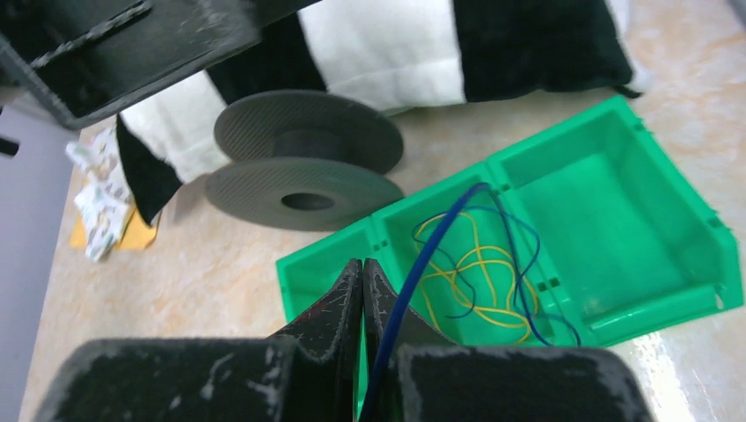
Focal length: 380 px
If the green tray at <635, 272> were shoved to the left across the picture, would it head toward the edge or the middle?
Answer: The middle
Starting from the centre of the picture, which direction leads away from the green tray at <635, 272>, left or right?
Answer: Left
